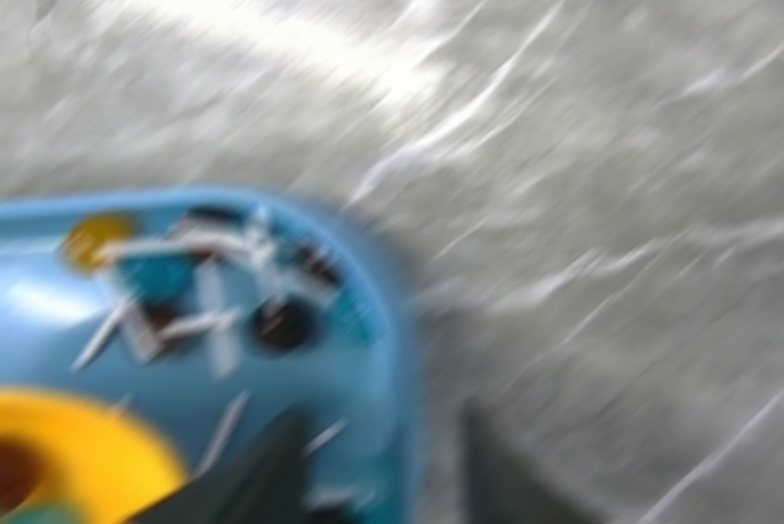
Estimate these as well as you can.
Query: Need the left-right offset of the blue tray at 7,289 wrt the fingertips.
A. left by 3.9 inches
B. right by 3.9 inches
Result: A. left by 3.9 inches
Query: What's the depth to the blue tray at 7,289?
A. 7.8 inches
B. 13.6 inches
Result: A. 7.8 inches
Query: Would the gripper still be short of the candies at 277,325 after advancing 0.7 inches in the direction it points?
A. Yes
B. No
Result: A. Yes
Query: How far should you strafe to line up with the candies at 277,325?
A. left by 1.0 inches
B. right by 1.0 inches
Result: A. left by 1.0 inches
